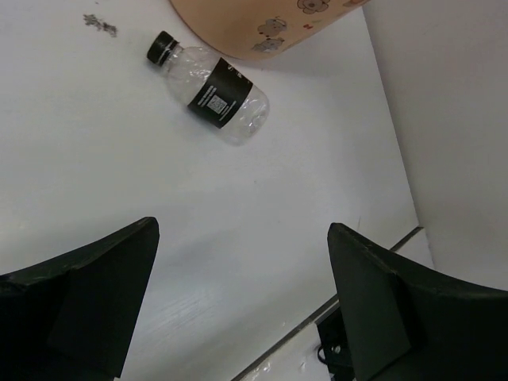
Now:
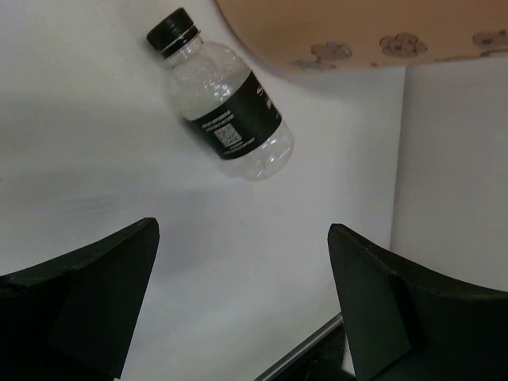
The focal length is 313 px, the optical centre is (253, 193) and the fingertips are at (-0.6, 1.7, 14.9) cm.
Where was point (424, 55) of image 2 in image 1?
[332, 4]
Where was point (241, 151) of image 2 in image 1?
[230, 113]
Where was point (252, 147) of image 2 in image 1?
[236, 108]
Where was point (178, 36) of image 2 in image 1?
[165, 48]
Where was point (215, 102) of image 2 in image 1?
[201, 82]
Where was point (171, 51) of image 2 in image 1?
[163, 59]
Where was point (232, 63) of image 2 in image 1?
[206, 55]
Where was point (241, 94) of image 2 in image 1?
[217, 72]
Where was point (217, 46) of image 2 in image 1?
[193, 48]
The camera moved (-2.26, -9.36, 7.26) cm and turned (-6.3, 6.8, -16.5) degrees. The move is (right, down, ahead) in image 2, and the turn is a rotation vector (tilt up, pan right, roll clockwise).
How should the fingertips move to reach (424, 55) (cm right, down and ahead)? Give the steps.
In image 1: (332, 4)
Lens distortion: small
Corrected for the turn = (332, 4) rotated by (6.3, -6.8, 16.5) degrees = (355, -11)
Parallax in x = 355 - 424 = -69 px
Pixels from centre = 355 - 253 = 102 px
Depth = (focal length * move right - pixels from centre * move ahead) / parallax = (313 * (-2.26) - 102 * 7.26) / (-69) = (-707.38 - 740.52) / (-69) = -1447.9 / (-69) = 21.0 cm
Right of the camera ≈ 11.6 cm
Down from the camera ≈ -9.4 cm
Offset = (right, down, depth) - fingertips = (11.6, -9.4, 21.0) - (-0.6, 1.7, 14.9) = (12.2, -11.1, 6.1) cm
If I closed now, would that point be between the fingertips? no
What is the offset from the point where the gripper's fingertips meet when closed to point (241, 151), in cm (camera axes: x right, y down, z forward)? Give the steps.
In image 1: (230, 113)
Lens distortion: small
Corrected for the turn = (230, 113) rotated by (6.3, -6.8, 16.5) degrees = (221, 65)
Parallax in y = 65 - 151 = -86 px
Pixels from centre = 65 - 193 = -128 px
Depth = (focal length * move down - pixels from centre * move ahead) / parallax = (313 * (-9.36) - (-128) * 7.26) / (-86) = (-2929.68 - (-929.28)) / (-86) = -2000.4 / (-86) = 23.3 cm
Right of the camera = (x - centre x) * depth / focal length = (241 - 253) * 23.3 / 313 = -0.9 cm
Down from the camera = (y - centre y) * depth / focal length = (151 - 193) * 23.3 / 313 = -3.1 cm
Offset = (right, down, depth) - fingertips = (-0.9, -3.1, 23.3) - (-0.6, 1.7, 14.9) = (-0.3, -4.8, 8.4) cm
If I closed now, would that point be between the fingertips? no
